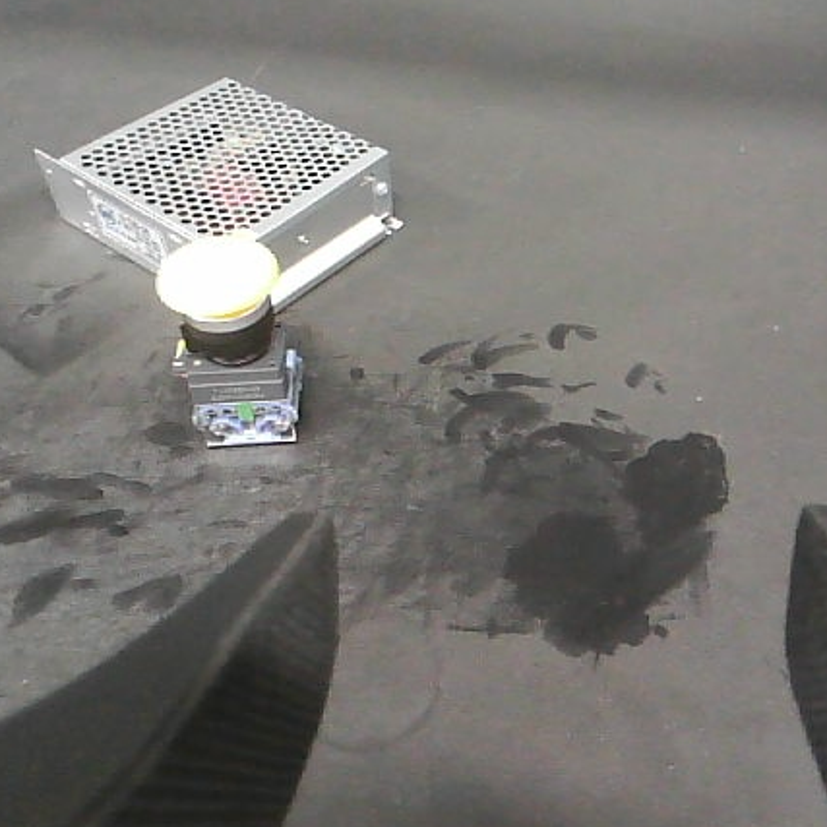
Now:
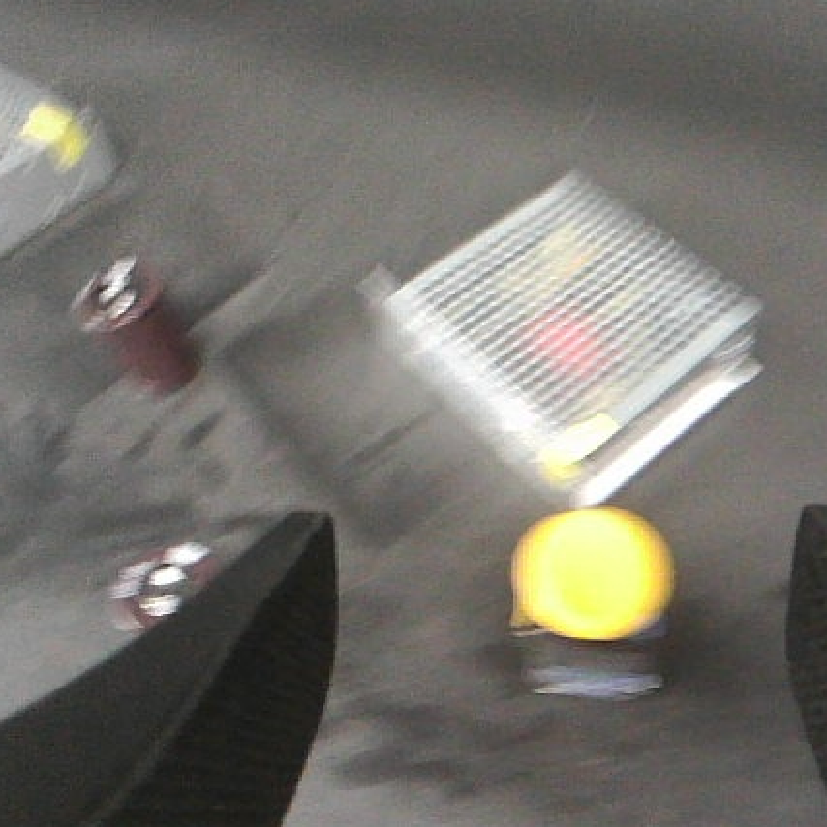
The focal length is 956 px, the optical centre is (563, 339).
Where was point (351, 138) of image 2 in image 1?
[37, 84]
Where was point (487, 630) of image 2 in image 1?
[153, 415]
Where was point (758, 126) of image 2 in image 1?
[414, 59]
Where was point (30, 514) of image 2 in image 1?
out of view
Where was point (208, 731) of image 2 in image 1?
on the gripper
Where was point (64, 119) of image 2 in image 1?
out of view
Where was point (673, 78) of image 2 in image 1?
[342, 31]
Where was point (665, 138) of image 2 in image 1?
[333, 70]
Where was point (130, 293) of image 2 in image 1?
out of view
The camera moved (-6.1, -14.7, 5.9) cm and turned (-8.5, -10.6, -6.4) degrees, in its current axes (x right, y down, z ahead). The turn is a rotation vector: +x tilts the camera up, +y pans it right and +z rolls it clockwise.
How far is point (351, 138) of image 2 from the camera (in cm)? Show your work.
Match in image 1: (37, 84)
Lens distortion: small
With the camera's turn undone = (37, 84) rotated by (8.5, 10.6, 6.4) degrees = (264, -96)
Disparity in y = -96 - 138 = -234 px
Pixels from centre = -96 - 339 = -435 px
Depth = (focal length × move down - pixels from centre × move ahead) / disparity = (956 × (-14.7) - (-435) × 5.9) / (-234) = (-14053.2 - (-2566.5)) / (-234) = -11486.7 / (-234) = 49.1 cm
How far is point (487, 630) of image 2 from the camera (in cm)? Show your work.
Match in image 1: (153, 415)
Lens distortion: small
With the camera's turn undone = (153, 415) rotated by (8.5, 10.6, 6.4) degrees = (351, 238)
Disparity in y = 238 - 630 = -392 px
Pixels from centre = 238 - 339 = -101 px
Depth = (focal length × move down - pixels from centre × move ahead) / disparity = (956 × (-14.7) - (-101) × 5.9) / (-392) = (-14053.2 - (-595.9)) / (-392) = -13457.3 / (-392) = 34.3 cm
